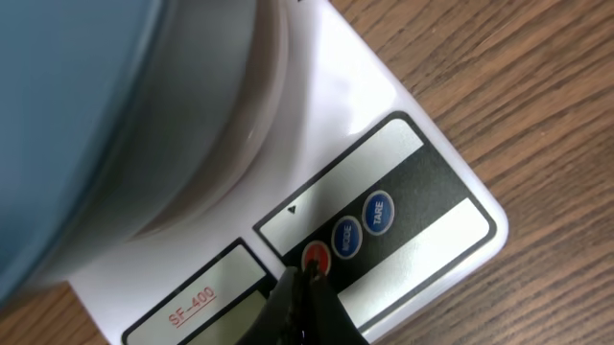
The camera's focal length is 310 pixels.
Please report the distance between the lens and the surface at (486, 123). (in cm) -> 12.2
Please report the distance between the lens and the surface at (527, 233). (in cm) -> 11.9
Please report the distance between the lens and the surface at (239, 163). (in cm) -> 10.6
Please report the distance between the lens and the surface at (318, 323). (in cm) -> 6.1
Please report the distance between the lens and the surface at (204, 224). (in cm) -> 11.7
